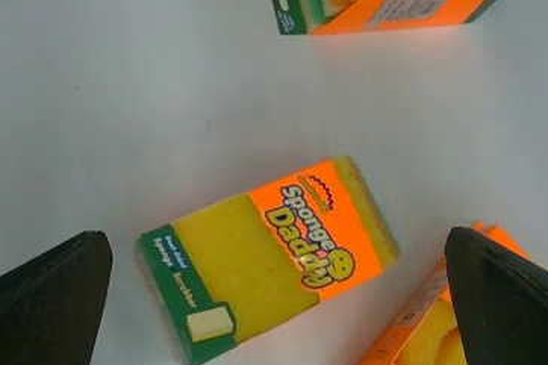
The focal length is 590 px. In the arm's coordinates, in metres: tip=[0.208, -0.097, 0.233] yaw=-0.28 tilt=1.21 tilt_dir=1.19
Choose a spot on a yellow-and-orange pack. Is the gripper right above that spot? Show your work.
Yellow-and-orange pack: at (270, 258)
Where the gripper would land: (199, 304)
Gap right in the image ≈ 0.036 m
Gap up in the image ≈ 0.025 m
Image right, in the arm's axes = (cos(yaw), sin(yaw)) = (cos(-0.28), sin(-0.28)) = (0.961, -0.276)
Image up, in the arm's axes = (-sin(yaw), cos(yaw)) = (0.276, 0.961)
Move = gap right × image right + gap up × image up = 0.036 × (0.961, -0.276) + 0.025 × (0.276, 0.961) = (0.041, 0.014) m
Goal = tip + move = (0.208, -0.097) + (0.041, 0.014) = (0.249, -0.083) m
Distance to move = √(0.041² + 0.014²) = 0.043 m
Lined up (within 0.02 m)? 0.043 ≥ 0.02, so no
